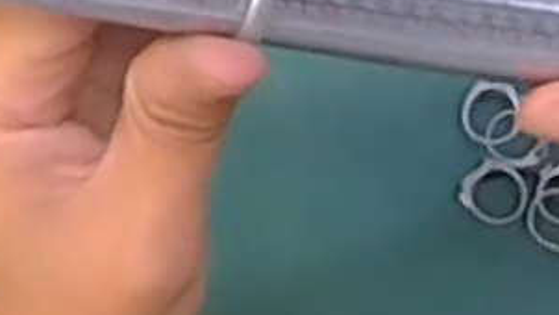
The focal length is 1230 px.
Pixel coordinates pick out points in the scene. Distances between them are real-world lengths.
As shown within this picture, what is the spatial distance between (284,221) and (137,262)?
0.786 feet

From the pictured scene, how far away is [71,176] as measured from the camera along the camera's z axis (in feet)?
0.73

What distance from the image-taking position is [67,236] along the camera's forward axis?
218 mm

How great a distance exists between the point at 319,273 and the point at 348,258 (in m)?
0.01

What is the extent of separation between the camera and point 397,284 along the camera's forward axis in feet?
1.51

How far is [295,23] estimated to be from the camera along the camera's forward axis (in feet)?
0.67

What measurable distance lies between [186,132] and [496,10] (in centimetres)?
5.8

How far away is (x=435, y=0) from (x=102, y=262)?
0.07 metres

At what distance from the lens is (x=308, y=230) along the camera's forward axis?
17.99 inches

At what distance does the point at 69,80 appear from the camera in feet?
0.72

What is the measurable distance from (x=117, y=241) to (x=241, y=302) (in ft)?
0.80

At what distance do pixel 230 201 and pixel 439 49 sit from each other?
245 mm

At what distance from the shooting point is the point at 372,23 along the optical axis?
0.682 feet

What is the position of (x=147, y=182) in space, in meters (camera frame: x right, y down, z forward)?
(-0.023, 0.004, 0.217)

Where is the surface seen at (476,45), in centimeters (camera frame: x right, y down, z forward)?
(3.4, -2.0, 21.7)

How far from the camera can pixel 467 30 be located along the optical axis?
21.5 cm

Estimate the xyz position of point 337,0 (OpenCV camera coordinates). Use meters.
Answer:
(0.010, -0.026, 0.204)

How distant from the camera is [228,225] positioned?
0.45m
